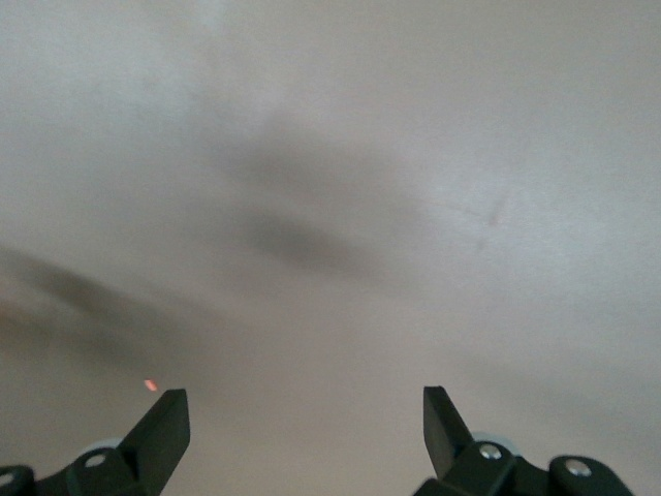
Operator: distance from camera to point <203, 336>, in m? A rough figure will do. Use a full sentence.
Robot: Point <203, 336> is at a depth of 0.38 m.
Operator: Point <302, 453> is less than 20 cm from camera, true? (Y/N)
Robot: N
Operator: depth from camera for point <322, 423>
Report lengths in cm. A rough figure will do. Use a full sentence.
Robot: Seen from the camera, point <322, 423> lies at a depth of 38 cm.
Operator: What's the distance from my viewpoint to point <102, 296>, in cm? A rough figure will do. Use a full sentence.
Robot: The distance between the lens and point <102, 296> is 39 cm.
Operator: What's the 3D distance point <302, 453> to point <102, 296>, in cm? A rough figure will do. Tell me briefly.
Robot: Straight-line distance, point <302, 453> to point <102, 296>: 25 cm.
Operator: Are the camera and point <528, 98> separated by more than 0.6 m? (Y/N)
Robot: N
